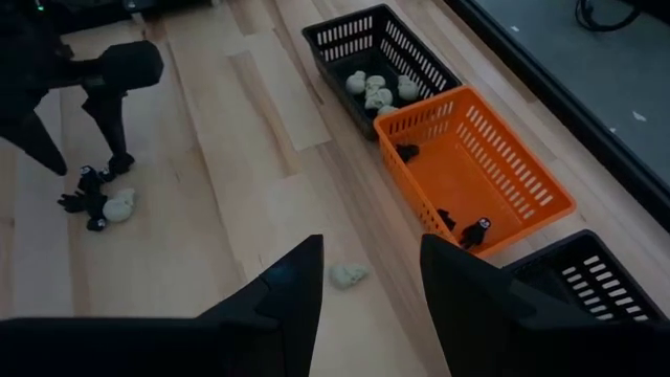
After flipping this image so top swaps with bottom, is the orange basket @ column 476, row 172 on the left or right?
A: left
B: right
B
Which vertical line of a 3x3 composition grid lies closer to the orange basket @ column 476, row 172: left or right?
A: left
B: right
B
